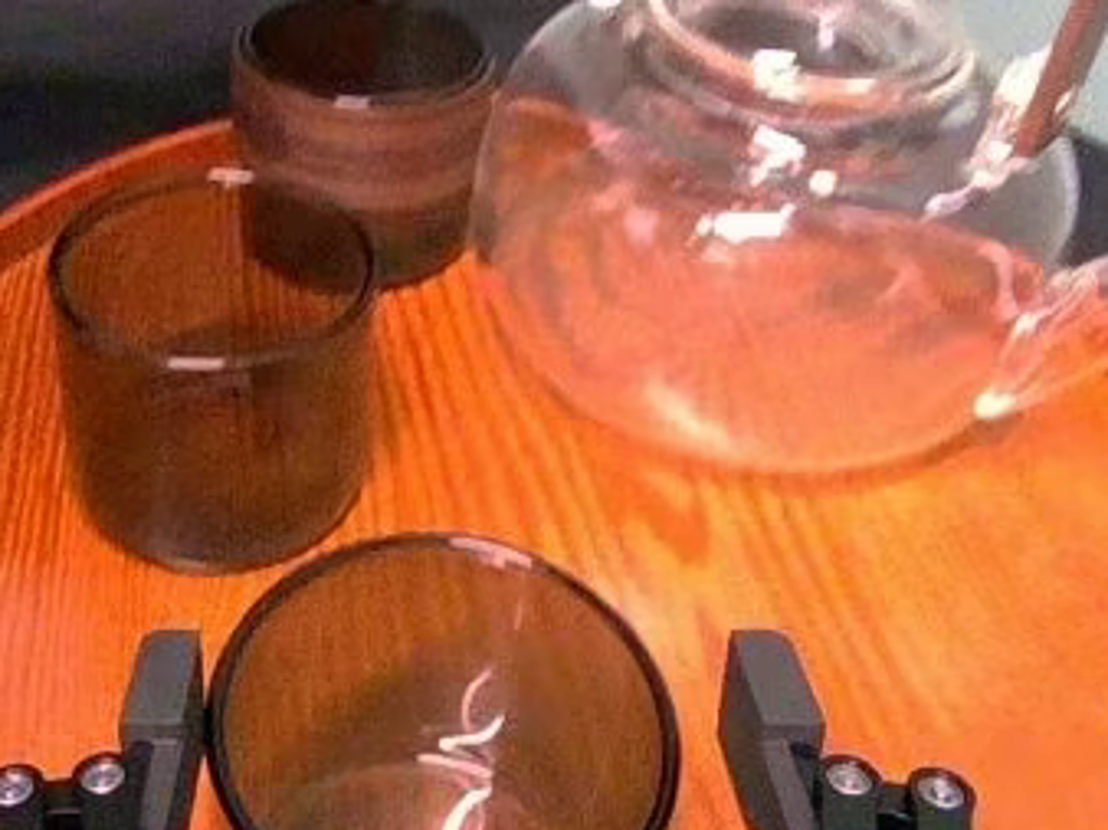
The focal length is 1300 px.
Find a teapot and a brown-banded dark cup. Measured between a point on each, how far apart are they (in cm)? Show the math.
Teapot: at (775, 221), depth ~ 27.2 cm
Brown-banded dark cup: at (336, 63), depth ~ 36.9 cm
Difference in the image plane ~ 11.0 cm
Depth difference = 36.9 - 27.2 = 9.7 cm
Straight-line distance = sqrt(difference in the image plane**2 + depth difference**2) = sqrt(11.0**2 + 9.7**2) = 14.7 cm
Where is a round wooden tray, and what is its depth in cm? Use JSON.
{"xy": [1086, 608], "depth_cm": 27.7}
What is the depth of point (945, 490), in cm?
30.4
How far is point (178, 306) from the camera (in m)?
0.298
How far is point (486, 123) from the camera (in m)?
0.323
